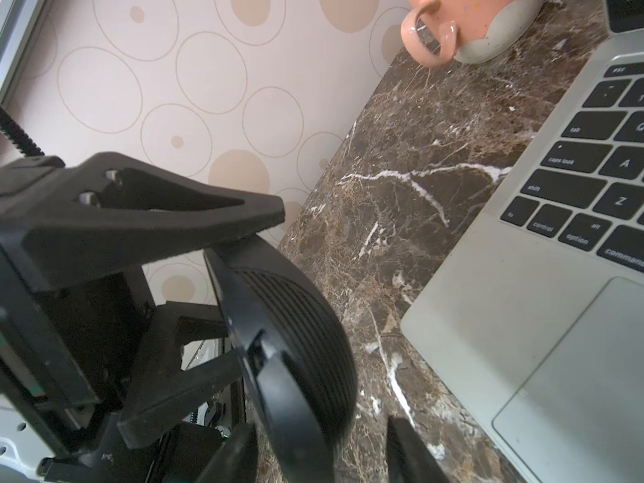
1. How far should the jaws open to grab the black wireless mouse (centimetres)? Just the number. If it isn't there, say "unknown".
3.0
2. Locate a pink mug and estimate the distance from the camera (centimetres). If it isn't there, say "unknown".
(456,24), 25.9 centimeters
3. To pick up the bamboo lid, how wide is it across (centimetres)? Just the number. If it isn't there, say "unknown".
unknown
